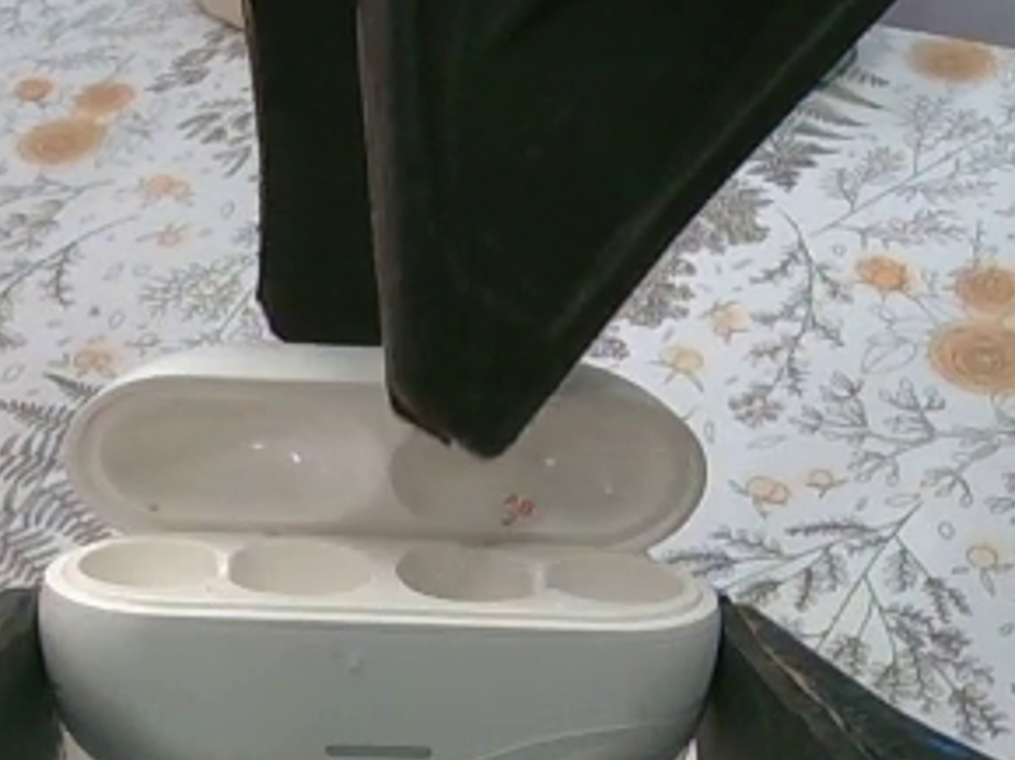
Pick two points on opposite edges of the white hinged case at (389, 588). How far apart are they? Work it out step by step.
True span ≈ 6.4 cm
Edges: (47, 581), (712, 595)
Apparent span = √((712 − 47)² + (595 − 581)²) = 665 px
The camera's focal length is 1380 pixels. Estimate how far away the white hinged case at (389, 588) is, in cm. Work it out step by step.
Depth = focal length × true span / apparent span = 1380 × 6.4 / 665 = 13.3 cm
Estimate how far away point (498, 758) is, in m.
0.130
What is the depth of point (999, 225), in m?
0.536
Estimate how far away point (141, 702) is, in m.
0.129
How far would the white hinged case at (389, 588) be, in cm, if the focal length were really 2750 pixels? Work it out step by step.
Depth = focal length × true span / apparent span = 2750 × 6.4 / 665 = 26.5 cm
